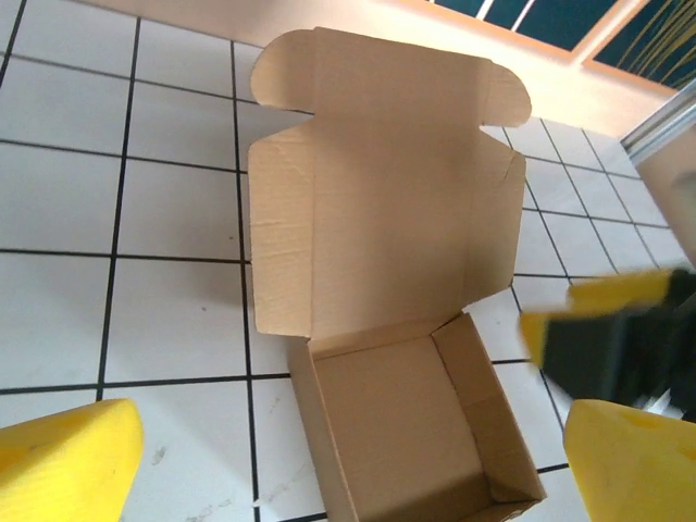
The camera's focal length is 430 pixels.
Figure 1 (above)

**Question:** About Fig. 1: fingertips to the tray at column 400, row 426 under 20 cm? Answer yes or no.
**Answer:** no

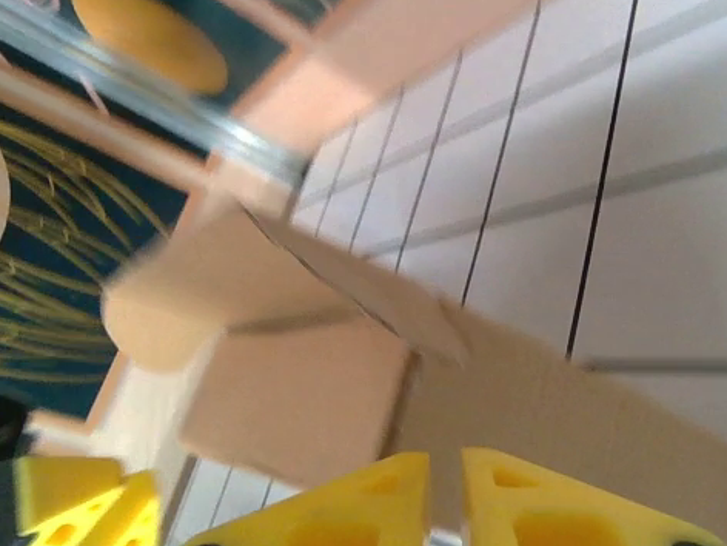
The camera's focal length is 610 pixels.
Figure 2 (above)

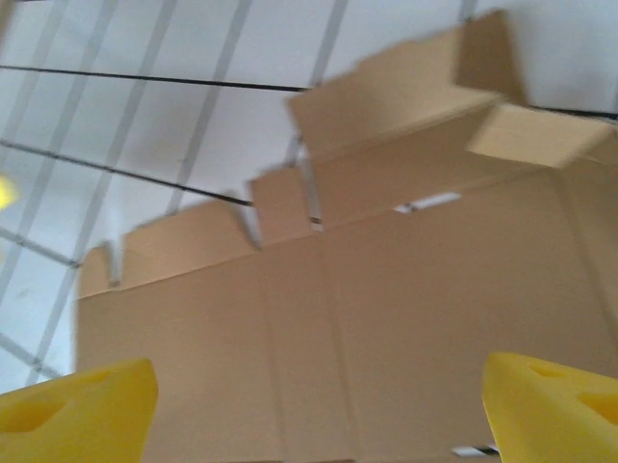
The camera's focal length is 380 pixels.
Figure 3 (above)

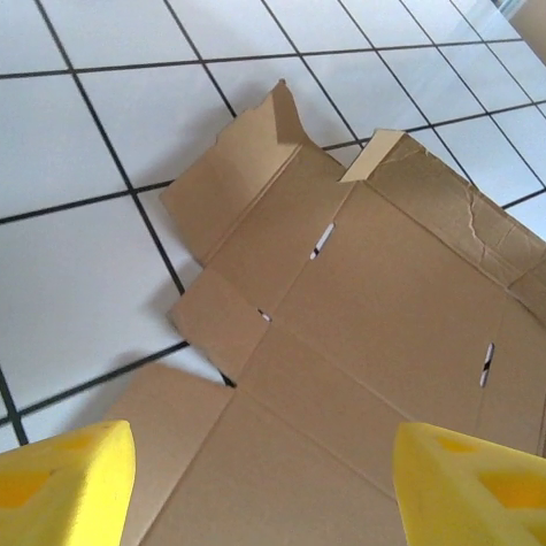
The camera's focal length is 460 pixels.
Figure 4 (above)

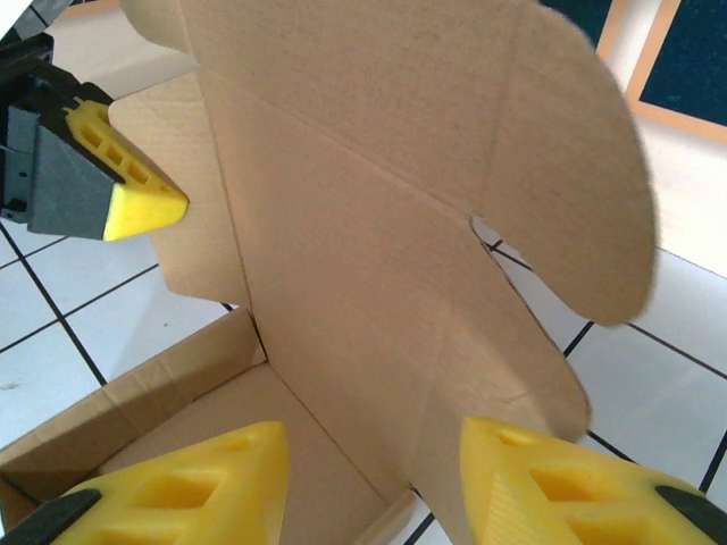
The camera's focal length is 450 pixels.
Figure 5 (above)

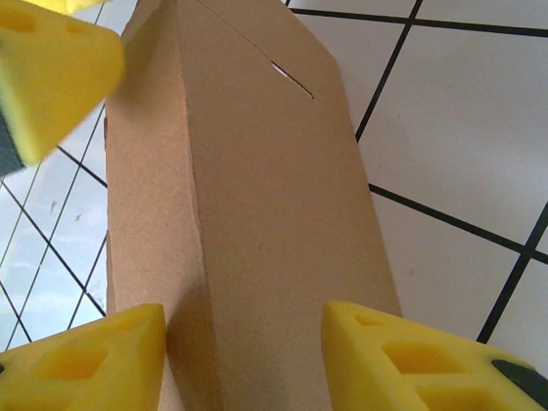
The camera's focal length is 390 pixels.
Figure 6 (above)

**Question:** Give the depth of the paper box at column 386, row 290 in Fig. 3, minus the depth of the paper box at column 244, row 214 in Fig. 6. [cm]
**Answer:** 13.6 cm

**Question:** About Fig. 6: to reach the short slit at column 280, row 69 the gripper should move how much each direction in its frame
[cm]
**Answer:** right by 1.7 cm / up by 4.0 cm / forward by 10.4 cm

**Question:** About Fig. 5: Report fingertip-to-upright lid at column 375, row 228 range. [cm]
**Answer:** 6.4 cm

